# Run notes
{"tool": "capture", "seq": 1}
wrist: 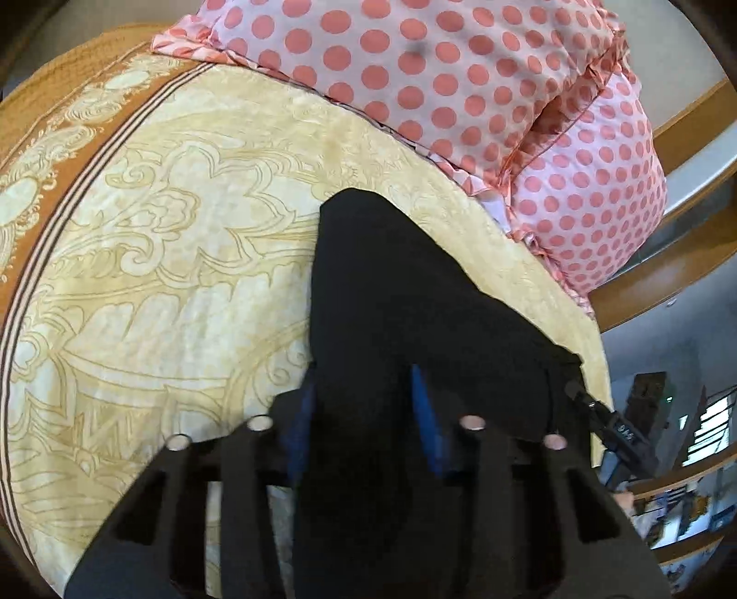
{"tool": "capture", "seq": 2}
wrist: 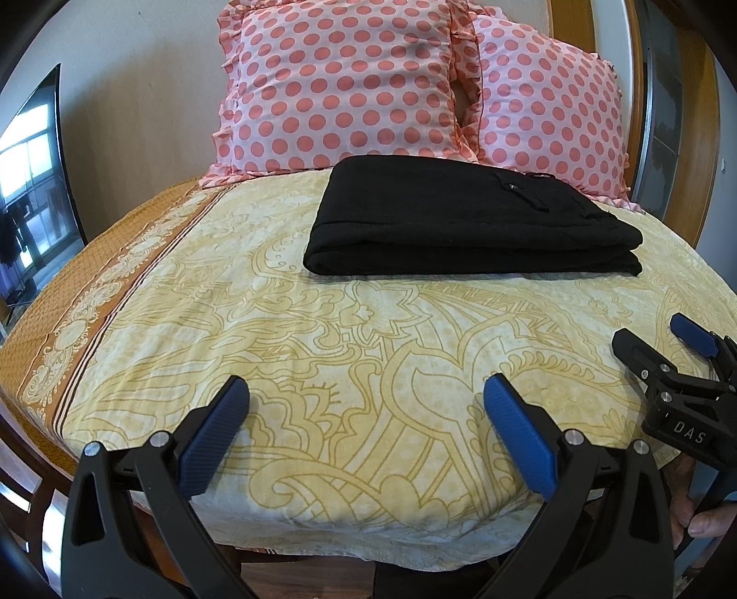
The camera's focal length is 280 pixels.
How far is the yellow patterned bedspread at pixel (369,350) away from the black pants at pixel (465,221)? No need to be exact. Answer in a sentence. The distance separating the yellow patterned bedspread at pixel (369,350) and the black pants at pixel (465,221) is roughly 12 cm.
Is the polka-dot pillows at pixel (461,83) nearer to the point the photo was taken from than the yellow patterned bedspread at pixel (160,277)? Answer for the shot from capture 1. no
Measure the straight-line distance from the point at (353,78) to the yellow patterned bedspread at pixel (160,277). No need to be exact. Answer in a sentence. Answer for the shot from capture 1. The segment joining the point at (353,78) and the yellow patterned bedspread at pixel (160,277) has a length of 26 cm.
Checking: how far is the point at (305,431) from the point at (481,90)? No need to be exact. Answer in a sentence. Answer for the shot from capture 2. Taking depth into account, the point at (305,431) and the point at (481,90) are 63 cm apart.
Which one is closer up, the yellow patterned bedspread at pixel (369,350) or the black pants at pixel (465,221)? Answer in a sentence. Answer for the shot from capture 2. Comparing the yellow patterned bedspread at pixel (369,350) and the black pants at pixel (465,221), the smaller distance from the camera belongs to the yellow patterned bedspread.
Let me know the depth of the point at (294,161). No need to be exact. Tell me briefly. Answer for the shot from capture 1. The camera depth at the point at (294,161) is 18 cm.
